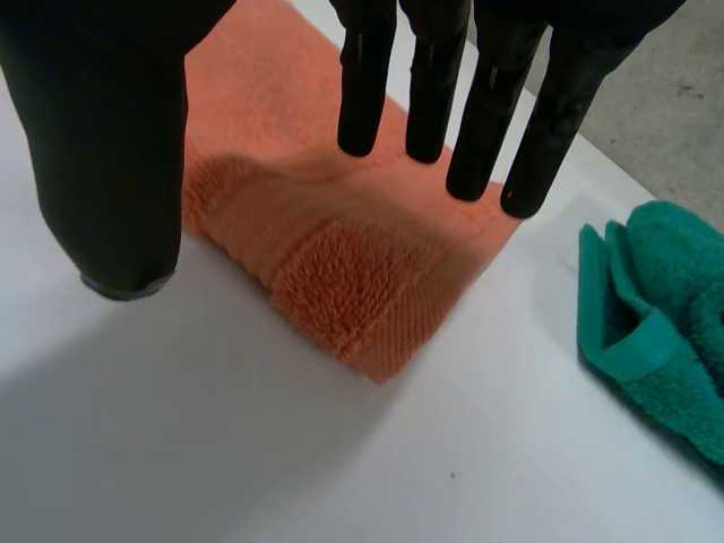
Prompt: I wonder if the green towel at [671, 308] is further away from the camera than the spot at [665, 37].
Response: No.

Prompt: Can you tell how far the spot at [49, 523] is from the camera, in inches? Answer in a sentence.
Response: The depth of the spot at [49, 523] is 3.4 inches.

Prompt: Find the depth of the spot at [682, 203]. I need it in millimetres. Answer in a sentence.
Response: The camera is separated from the spot at [682, 203] by 564 millimetres.

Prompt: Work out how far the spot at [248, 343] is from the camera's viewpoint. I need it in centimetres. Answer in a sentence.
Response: The spot at [248, 343] lies at roughly 13.3 centimetres from the camera.

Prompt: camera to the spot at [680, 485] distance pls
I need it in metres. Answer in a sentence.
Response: Looking through the camera, the spot at [680, 485] is about 0.192 metres away.

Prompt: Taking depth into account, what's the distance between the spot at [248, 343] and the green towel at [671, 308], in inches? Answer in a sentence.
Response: The spot at [248, 343] and the green towel at [671, 308] are 8.2 inches apart.

